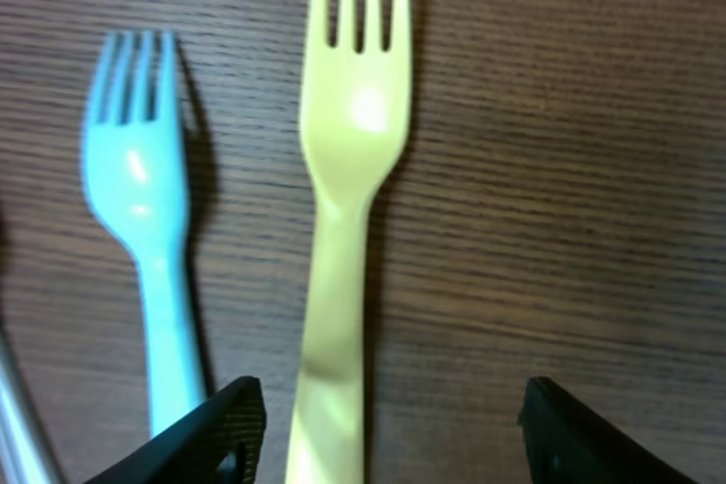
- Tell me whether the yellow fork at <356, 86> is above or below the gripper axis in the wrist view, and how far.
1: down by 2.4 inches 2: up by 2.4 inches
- 2: up by 2.4 inches
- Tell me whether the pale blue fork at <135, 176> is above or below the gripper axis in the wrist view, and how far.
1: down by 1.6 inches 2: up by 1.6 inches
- 2: up by 1.6 inches
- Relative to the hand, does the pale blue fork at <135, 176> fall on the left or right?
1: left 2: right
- 1: left
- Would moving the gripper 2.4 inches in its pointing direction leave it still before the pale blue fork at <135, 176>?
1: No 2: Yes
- 1: No
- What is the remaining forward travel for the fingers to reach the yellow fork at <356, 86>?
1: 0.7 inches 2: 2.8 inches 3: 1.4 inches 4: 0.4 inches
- 3: 1.4 inches
